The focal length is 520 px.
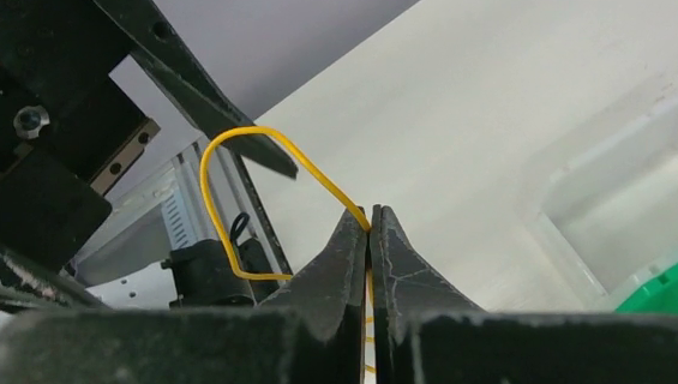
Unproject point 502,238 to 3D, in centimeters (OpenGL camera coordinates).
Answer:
(17.1, -4.8, -53.4)

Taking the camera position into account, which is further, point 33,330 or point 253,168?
point 253,168

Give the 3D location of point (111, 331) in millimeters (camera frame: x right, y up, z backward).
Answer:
(-15, -9, -35)

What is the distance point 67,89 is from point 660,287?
41.1 centimetres

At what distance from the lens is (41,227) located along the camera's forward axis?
0.22 metres

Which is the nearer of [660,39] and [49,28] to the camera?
[49,28]

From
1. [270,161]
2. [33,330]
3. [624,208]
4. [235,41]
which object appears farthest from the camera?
[235,41]

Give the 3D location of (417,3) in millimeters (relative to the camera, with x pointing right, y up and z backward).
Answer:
(113, 272, -722)

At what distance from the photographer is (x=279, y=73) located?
2.543 feet

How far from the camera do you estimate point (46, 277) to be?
0.20 meters

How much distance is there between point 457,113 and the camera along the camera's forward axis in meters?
0.62

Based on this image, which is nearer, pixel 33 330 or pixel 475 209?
pixel 33 330

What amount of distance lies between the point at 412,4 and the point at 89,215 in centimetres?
65.6

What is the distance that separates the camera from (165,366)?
3.4cm

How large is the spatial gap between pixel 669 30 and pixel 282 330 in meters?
0.66

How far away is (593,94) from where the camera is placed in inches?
21.71

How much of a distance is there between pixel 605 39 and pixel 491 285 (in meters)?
0.32

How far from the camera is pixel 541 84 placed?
1.915 feet

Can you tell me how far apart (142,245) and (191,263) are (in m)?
0.29

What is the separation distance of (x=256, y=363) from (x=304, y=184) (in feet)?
2.13

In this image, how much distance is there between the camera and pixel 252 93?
78.2 centimetres

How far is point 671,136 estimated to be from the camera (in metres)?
0.47

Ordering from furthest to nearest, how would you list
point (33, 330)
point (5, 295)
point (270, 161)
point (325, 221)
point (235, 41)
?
point (235, 41)
point (325, 221)
point (270, 161)
point (5, 295)
point (33, 330)
